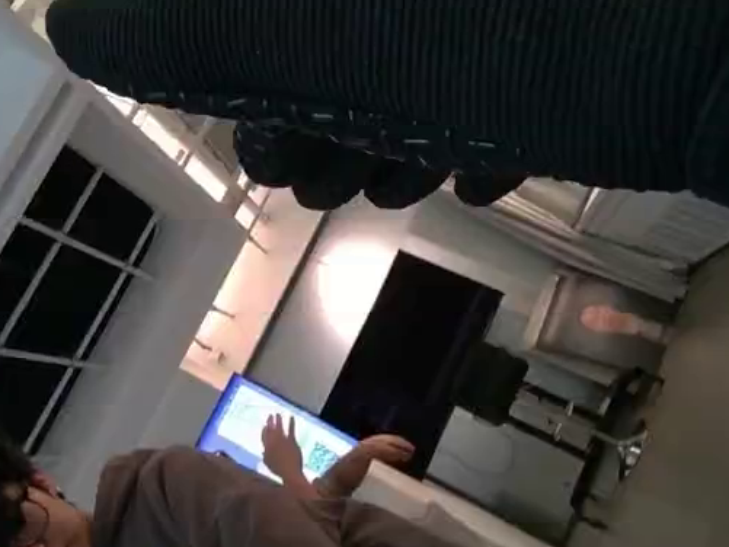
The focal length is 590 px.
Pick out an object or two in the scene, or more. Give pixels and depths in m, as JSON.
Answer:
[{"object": "person", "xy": [154, 534], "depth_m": 0.639}]

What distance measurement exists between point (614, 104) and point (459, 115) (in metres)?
0.017

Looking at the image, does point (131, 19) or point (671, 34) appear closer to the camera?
point (671, 34)

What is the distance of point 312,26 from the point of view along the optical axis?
0.235 feet

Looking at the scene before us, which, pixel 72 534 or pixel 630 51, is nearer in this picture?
pixel 630 51

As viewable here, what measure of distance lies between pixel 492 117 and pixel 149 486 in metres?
0.706

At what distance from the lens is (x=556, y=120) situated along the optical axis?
66 mm

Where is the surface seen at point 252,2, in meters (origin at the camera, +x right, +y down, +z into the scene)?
(-0.014, -0.035, 0.074)

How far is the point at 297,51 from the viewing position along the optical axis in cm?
7.3

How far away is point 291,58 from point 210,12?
1.4 cm

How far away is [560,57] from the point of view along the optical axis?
6.3 cm

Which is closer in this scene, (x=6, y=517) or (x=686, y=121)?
(x=686, y=121)

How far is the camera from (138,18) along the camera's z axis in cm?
8.1

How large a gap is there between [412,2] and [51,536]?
28.94 inches

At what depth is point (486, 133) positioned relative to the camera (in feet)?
0.230

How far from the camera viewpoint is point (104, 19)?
84mm

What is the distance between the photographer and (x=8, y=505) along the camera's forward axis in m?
0.596

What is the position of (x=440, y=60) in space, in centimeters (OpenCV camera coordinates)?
(0.9, -2.5, 6.8)
